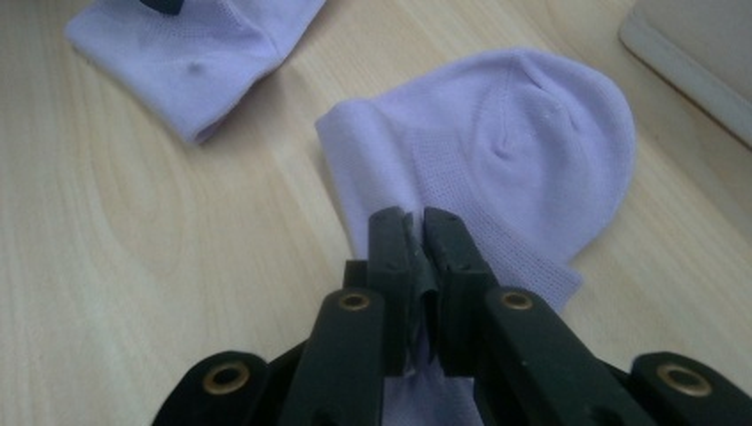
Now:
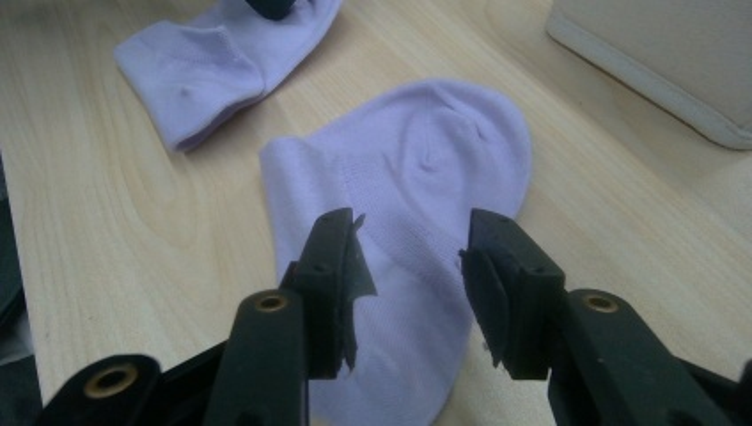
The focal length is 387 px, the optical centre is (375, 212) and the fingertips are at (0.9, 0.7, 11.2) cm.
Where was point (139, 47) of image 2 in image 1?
[103, 20]
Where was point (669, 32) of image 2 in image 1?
out of view
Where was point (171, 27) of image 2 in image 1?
out of view
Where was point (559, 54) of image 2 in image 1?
[634, 69]
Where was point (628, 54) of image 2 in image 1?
[727, 82]
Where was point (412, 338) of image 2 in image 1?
out of view
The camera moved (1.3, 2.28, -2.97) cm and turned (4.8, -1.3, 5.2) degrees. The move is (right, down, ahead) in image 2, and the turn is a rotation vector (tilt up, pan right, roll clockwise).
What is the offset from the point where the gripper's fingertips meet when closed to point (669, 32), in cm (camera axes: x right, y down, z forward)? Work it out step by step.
Same point in image 1: out of view, so can't triangulate
Depth by eye ~ 14.7 cm
Right of the camera = (x - centre x) * depth / focal length = (669 - 375) * 14.7 / 387 = 11.2 cm
Down from the camera = (y - centre y) * depth / focal length = (32 - 212) * 14.7 / 387 = -6.8 cm
From the fingertips = (right, down, depth) - fingertips = (11.2, -6.8, 14.7) - (0.9, 0.7, 11.2) = (10.3, -7.5, 3.5) cm
Between the fingers? no
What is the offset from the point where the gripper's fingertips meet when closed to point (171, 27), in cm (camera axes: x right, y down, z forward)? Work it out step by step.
Same point in image 1: out of view, so can't triangulate
Depth by eye ~ 20.1 cm
Right of the camera = (x - centre x) * depth / focal length = (171 - 375) * 20.1 / 387 = -10.6 cm
Down from the camera = (y - centre y) * depth / focal length = (27 - 212) * 20.1 / 387 = -9.6 cm
From the fingertips = (right, down, depth) - fingertips = (-10.6, -9.6, 20.1) - (0.9, 0.7, 11.2) = (-11.5, -10.3, 8.9) cm
Between the fingers? no
